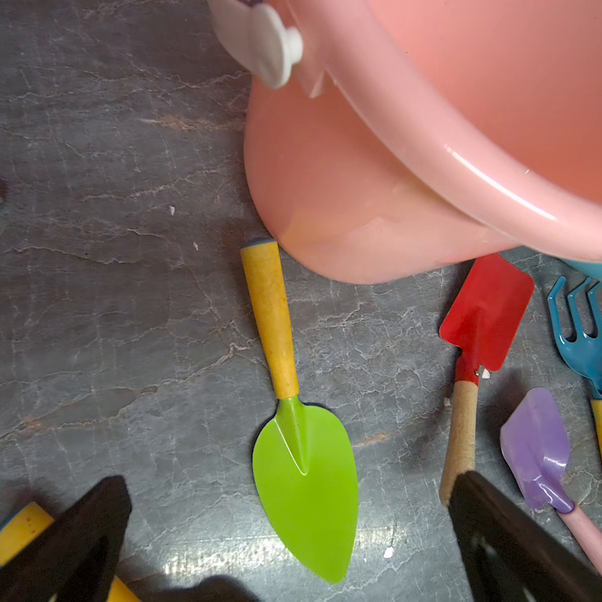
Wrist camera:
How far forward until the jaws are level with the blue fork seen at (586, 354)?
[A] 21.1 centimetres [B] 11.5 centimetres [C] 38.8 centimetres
A
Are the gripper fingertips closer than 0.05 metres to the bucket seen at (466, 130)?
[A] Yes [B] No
B
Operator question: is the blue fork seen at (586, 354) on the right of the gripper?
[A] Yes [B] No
A
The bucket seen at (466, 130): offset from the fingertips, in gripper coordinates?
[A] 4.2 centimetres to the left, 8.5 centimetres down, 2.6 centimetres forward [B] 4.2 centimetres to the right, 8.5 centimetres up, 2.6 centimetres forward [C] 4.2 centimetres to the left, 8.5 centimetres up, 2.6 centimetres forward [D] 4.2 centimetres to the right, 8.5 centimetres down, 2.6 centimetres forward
B
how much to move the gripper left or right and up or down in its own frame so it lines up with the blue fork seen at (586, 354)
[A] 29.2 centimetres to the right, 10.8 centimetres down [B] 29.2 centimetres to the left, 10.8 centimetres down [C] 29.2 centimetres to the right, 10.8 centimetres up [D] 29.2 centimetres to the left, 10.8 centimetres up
A
